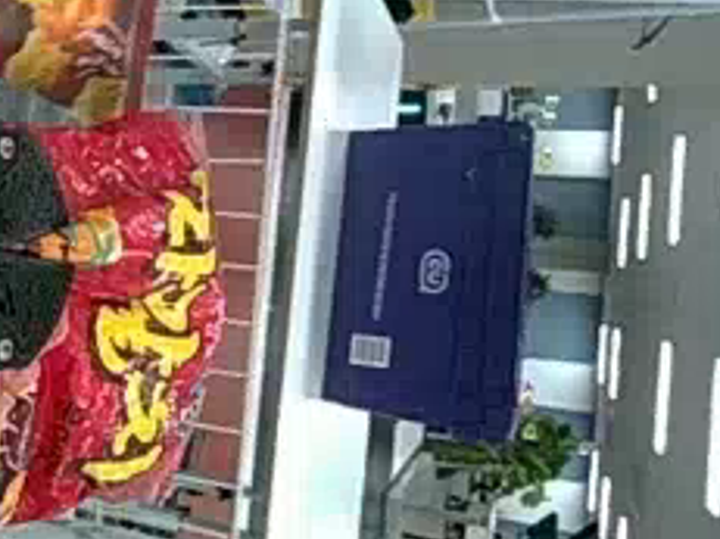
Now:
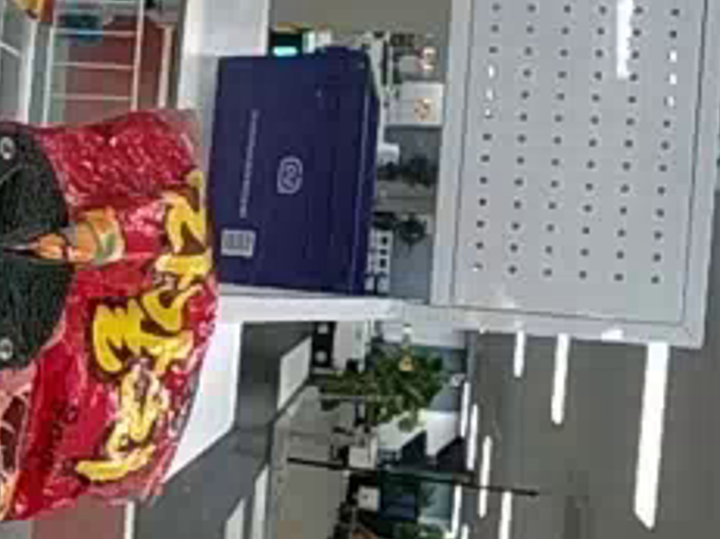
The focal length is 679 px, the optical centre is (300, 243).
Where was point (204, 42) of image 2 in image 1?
[332, 113]
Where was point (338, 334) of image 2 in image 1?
hidden
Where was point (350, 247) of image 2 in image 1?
[511, 365]
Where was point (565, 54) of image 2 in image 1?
out of view
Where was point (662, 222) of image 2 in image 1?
out of view
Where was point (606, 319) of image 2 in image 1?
out of view
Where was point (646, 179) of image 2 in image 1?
out of view
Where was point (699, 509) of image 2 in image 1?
out of view
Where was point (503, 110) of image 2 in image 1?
out of view
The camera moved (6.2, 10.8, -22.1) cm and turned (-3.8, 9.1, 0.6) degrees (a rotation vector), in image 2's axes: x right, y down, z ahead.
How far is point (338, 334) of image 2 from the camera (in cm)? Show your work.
Same point in image 1: hidden, so can't triangulate
Depth ≈ 847.8 cm
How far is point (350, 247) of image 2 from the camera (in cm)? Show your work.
Same point in image 1: (511, 365)
Lens distortion: small
Without the rotation = (511, 365) rotated by (3.8, -9.1, -0.6) degrees = (397, 314)
Shift in y = 314 − 247 = 67 px
Pixels from centre = 314 − 243 = 71 px
Depth = (focal length × move down − pixels from centre × move ahead) / shift = (679 × 10.8 − 71 × (-22.1)) / 67 = (7333.2 − (-1569.1)) / 67 = 8902.3 / 67 = 132.9 cm
